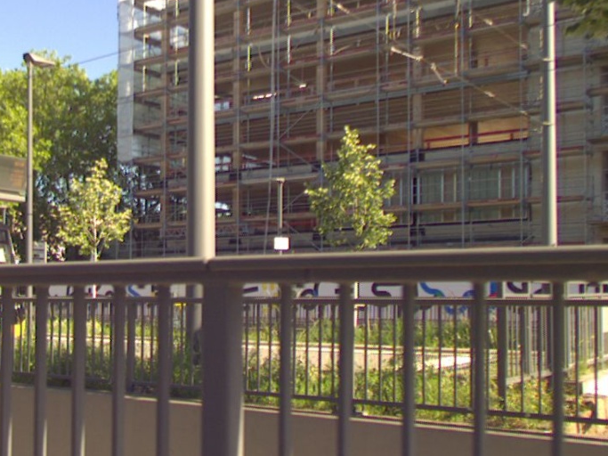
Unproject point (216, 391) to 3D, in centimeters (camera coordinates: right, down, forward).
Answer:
(-84, 155, 865)

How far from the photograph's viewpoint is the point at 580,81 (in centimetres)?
4437

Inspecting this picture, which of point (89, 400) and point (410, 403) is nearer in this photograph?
point (410, 403)

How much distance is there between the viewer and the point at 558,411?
25.5 ft

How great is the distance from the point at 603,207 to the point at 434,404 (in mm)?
37596

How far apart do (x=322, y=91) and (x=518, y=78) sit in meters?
10.2

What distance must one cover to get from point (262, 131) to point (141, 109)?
27.0 ft

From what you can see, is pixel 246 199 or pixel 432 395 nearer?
pixel 432 395

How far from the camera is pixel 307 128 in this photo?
2169 inches

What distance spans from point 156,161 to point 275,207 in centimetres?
1116

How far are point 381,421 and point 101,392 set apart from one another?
346cm

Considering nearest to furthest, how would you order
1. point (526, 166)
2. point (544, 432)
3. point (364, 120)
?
point (544, 432) → point (526, 166) → point (364, 120)

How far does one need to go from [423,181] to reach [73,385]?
38.7 metres

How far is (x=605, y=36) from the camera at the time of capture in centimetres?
849

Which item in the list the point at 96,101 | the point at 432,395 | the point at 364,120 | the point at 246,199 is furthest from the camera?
the point at 96,101

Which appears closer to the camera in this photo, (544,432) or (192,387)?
(544,432)

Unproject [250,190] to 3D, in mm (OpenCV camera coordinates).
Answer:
(-3139, -2110, 51629)

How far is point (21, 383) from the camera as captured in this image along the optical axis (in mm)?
10233

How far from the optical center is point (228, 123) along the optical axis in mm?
53389

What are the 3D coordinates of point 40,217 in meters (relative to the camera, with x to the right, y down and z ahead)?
(-18.26, -0.81, 60.22)

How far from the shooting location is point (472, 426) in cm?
747

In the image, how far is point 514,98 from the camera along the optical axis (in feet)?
162

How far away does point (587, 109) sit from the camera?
144 ft
